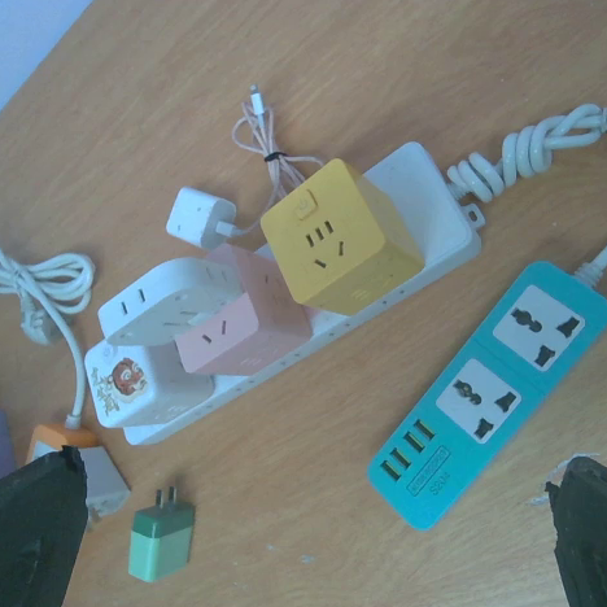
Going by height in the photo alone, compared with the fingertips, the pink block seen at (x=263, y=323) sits higher.
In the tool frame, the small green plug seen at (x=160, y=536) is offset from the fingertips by 4 inches to the left, 9 inches down and 7 inches forward.
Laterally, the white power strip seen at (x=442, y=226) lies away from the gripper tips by 3 inches to the right.
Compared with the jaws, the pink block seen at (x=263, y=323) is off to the left.
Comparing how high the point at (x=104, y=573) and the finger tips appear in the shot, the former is lower.
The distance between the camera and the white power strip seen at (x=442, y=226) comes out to 12 inches.
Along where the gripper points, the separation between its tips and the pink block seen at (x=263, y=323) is 7 inches.
